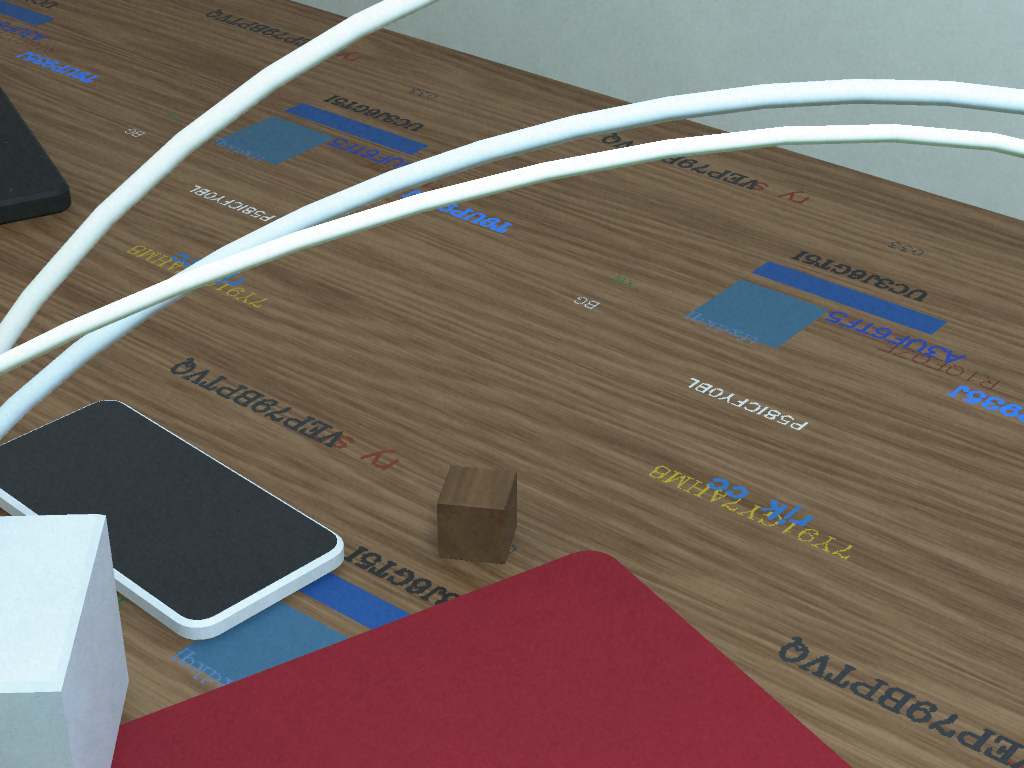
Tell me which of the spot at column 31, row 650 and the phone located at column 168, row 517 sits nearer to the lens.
the spot at column 31, row 650

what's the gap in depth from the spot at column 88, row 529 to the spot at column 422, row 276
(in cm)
28 centimetres

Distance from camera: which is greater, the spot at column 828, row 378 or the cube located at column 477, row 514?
the spot at column 828, row 378

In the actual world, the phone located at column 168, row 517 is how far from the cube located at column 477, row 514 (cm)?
11 centimetres

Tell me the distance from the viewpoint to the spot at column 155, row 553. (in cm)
66 centimetres

